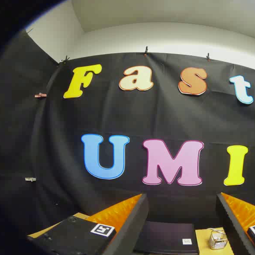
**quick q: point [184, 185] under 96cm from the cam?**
Yes

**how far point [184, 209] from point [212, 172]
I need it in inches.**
Roughly 12.4in.

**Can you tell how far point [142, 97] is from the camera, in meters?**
About 0.911m.

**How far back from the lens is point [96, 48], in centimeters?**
Its depth is about 137.4cm.

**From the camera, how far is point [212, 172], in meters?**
Roughly 0.677m from the viewpoint.

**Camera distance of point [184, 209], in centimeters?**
It's roughly 66.2cm from the lens.

